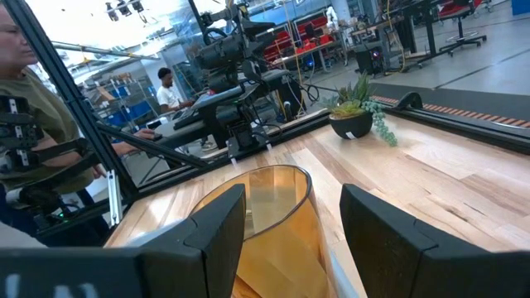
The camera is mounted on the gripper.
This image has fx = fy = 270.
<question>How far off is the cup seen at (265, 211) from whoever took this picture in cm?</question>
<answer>About 19.9 cm</answer>
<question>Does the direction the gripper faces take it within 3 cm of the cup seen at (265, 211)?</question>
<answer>No</answer>
